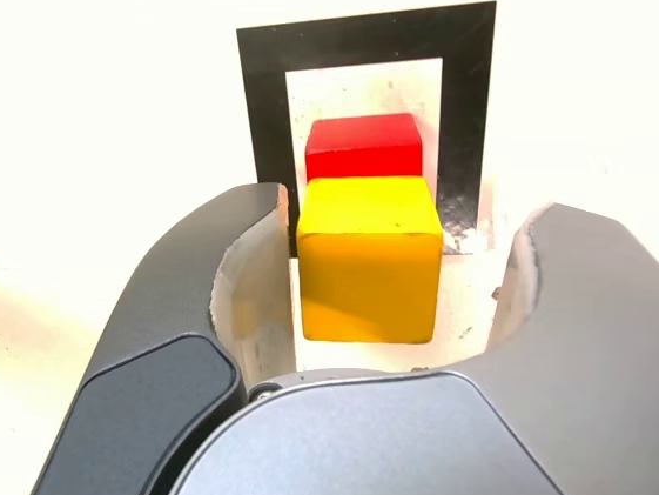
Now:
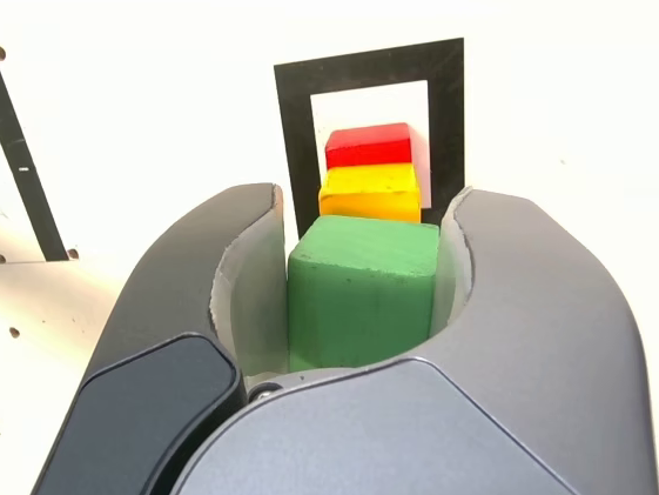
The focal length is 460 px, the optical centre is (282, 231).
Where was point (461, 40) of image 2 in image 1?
[492, 5]
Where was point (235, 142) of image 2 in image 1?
[186, 131]
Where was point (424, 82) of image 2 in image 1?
[438, 61]
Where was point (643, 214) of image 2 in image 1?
out of view
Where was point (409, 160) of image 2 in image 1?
[419, 173]
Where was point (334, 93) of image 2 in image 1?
[317, 71]
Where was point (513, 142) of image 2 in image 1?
[546, 144]
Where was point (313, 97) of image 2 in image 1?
[288, 75]
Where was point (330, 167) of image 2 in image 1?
[311, 177]
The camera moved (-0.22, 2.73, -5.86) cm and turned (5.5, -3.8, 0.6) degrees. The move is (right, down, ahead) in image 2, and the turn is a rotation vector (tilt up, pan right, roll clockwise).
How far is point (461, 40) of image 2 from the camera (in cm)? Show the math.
In image 1: (492, 5)
Lens distortion: small
Without the rotation = (492, 5) rotated by (-5.5, 3.8, -0.6) degrees = (518, 49)
Shift in x = 518 - 461 = 57 px
Pixels from centre = 518 - 282 = 236 px
Depth = (focal length × move right - pixels from centre × move ahead) / shift = (460 × (-0.22) - 236 × (-5.86)) / 57 = (-101.2 - (-1382.96)) / 57 = 1281.76 / 57 = 22.5 cm
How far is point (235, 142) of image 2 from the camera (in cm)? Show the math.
In image 1: (186, 131)
Lens distortion: small
Without the rotation = (186, 131) rotated by (-5.5, 3.8, -0.6) degrees = (218, 178)
Shift in y = 178 - 142 = 36 px
Pixels from centre = 178 - 231 = -53 px
Depth = (focal length × move down - pixels from centre × move ahead) / shift = (460 × 2.73 - (-53) × (-5.86)) / 36 = (1255.8 - 310.58) / 36 = 945.22 / 36 = 26.3 cm
